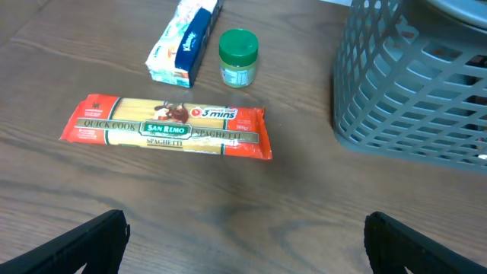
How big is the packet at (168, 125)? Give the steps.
Physical size: about 30.7 cm
Opposite edges: (70, 116), (266, 134)
Size in the image = sqrt((266 - 70)^2 + (134 - 116)^2) = 197 px
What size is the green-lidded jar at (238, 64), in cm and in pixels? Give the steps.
Physical size: about 9.7 cm
Opposite edges: (238, 29), (238, 87)
Size in the image = 87 - 29 = 58 px
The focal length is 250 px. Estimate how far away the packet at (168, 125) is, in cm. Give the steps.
Distance = focal length * physical size / size in the image = 250 * 30.7 / 197 = 39.0 cm
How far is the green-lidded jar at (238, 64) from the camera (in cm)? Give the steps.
Distance = focal length * physical size / size in the image = 250 * 9.7 / 58 = 41.8 cm
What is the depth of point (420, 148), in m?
0.36
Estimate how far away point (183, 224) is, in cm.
34.6
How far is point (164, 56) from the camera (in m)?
0.42
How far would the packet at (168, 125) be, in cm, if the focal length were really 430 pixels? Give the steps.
Distance = focal length * physical size / size in the image = 430 * 30.7 / 197 = 67.0 cm
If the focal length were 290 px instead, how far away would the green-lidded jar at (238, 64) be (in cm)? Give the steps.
Distance = focal length * physical size / size in the image = 290 * 9.7 / 58 = 48.5 cm
